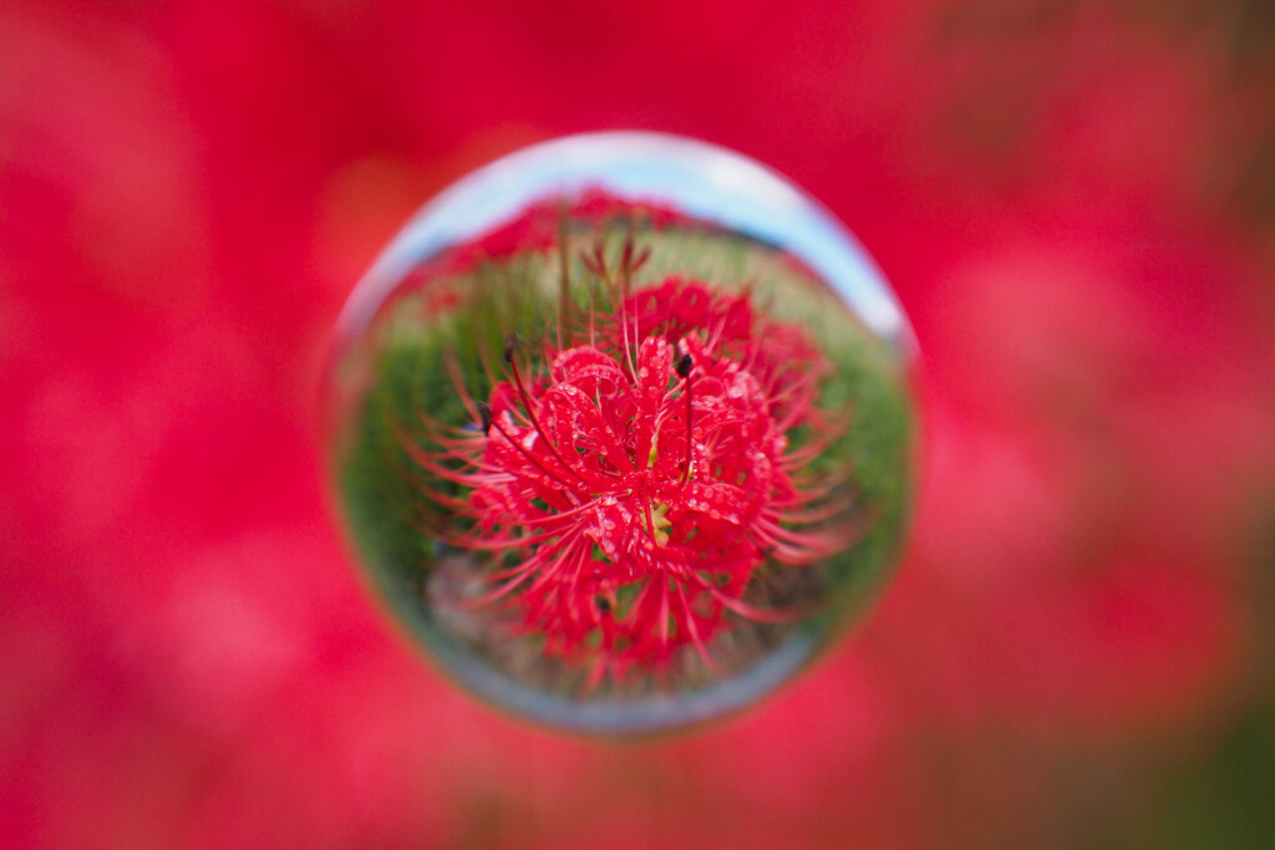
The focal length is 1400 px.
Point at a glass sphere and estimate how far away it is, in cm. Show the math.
Location: (625, 428)
Endpoints: (604, 133), (645, 729)
Apparent size = sqrt((645 - 604)^2 + (729 - 133)^2) = 597 px
Real size ≈ 8.0 cm
Distance = focal length * real size / apparent size = 1400 * 8.0 / 597 = 18.8 cm
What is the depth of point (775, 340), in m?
0.185
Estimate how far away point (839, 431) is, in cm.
19.0
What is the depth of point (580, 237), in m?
0.187
